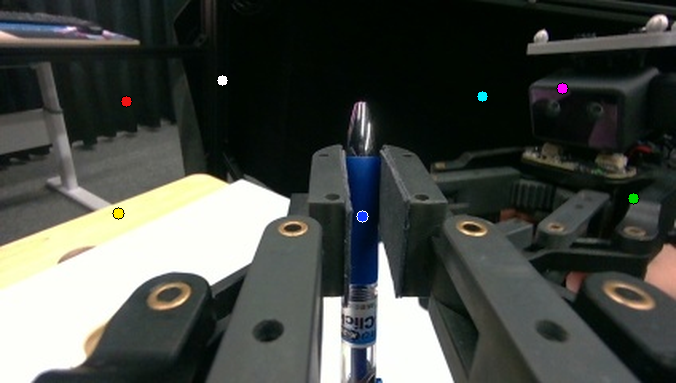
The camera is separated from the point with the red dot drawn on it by 2.132 m.
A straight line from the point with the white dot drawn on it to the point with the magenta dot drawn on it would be 1.282 m long.
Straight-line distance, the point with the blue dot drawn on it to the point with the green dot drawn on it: 0.109 m.
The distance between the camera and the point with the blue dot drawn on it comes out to 0.099 m.
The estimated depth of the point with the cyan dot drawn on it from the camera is 0.821 m.
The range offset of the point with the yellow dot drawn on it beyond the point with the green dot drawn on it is 0.347 m.
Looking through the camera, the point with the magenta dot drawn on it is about 0.166 m away.
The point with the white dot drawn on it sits 1.273 m from the camera.
